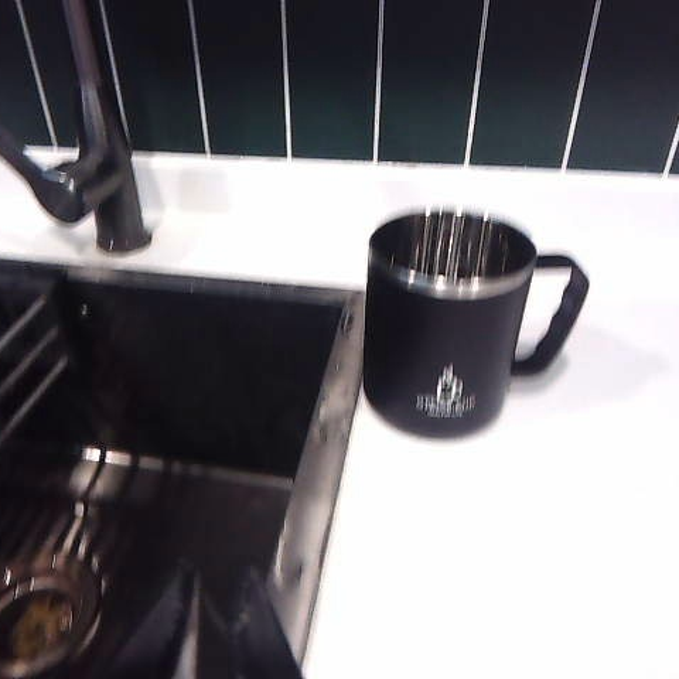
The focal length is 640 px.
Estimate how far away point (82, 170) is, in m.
0.493
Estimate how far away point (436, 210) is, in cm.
36.6
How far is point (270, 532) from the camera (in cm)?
56.3
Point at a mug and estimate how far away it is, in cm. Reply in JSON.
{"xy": [485, 262], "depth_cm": 36.8}
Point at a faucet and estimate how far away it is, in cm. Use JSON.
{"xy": [95, 183], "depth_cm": 50.4}
